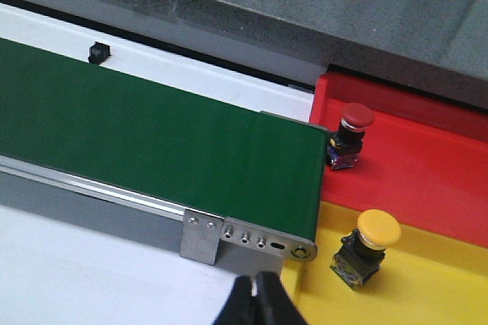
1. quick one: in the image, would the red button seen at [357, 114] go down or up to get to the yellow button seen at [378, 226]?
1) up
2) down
2
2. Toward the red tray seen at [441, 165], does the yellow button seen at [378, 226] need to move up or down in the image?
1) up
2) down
1
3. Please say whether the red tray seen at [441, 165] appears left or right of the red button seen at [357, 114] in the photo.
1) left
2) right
2
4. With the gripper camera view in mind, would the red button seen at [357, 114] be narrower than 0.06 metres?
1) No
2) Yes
2
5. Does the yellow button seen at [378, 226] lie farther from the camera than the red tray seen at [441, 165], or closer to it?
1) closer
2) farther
1
